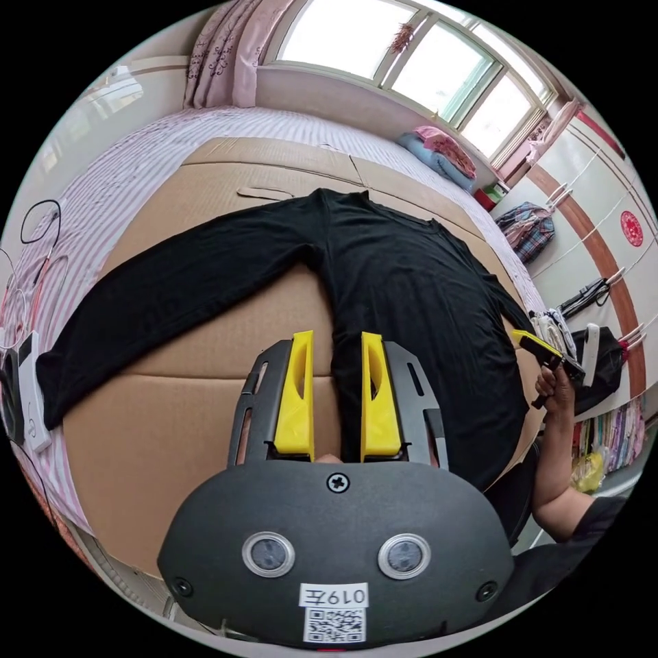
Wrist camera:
point (423, 207) depth (from camera) (inches): 26
camera depth of point (231, 207) (inches): 13
more distant: point (458, 314) or point (167, 253): point (458, 314)
point (436, 230)-point (333, 345) closer to camera: point (333, 345)
direct distance point (474, 344)–point (423, 207) (inches): 25
